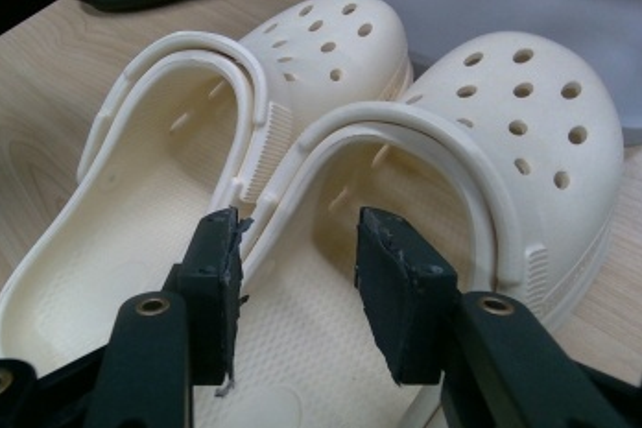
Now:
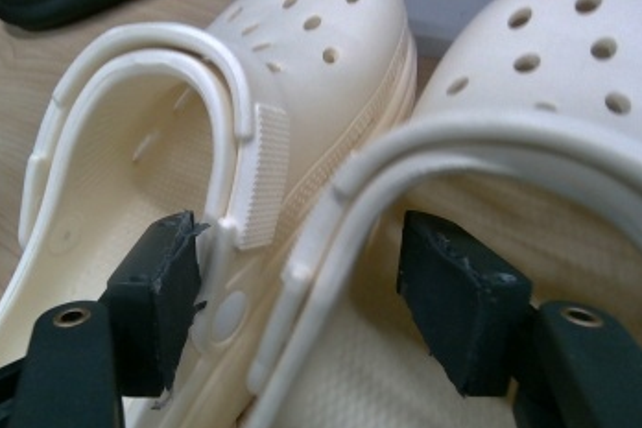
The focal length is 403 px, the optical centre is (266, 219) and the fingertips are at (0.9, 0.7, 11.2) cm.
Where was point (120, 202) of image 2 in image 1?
[155, 161]
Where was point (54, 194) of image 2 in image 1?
[110, 145]
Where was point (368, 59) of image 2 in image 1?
[365, 82]
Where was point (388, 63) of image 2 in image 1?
[383, 87]
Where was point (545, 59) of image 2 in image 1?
[479, 91]
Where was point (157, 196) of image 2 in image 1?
[184, 162]
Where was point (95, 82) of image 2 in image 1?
[158, 66]
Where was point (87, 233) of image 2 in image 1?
[127, 180]
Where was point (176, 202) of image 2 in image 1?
[198, 169]
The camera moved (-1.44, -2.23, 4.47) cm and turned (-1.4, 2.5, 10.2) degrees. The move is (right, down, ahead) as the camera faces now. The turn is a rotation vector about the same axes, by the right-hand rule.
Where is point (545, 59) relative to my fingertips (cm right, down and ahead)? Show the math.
In image 1: (479, 91)
Lens distortion: small
Corrected for the turn = (479, 91) rotated by (1.4, -2.5, -10.2) degrees = (433, 49)
Disparity in x = 433 − 545 = -112 px
Pixels from centre = 433 − 266 = 167 px
Depth = (focal length × move right − pixels from centre × move ahead) ÷ disparity = (403 × (-1.44) − 167 × 4.47) ÷ (-112) = (-580.32 − 746.49) ÷ (-112) = -1326.81 ÷ (-112) = 11.8 cm
Right of the camera = (x − centre x) × depth ÷ focal length = (545 − 266) × 11.8 ÷ 403 = 8.2 cm
Down from the camera = (y − centre y) × depth ÷ focal length = (59 − 219) × 11.8 ÷ 403 = -4.7 cm
From the fingertips = (right, down, depth) − fingertips = (8.2, -4.7, 11.8) − (0.9, 0.7, 11.2) = (7.3, -5.4, 0.6) cm
Is that point where the fingertips would close? no
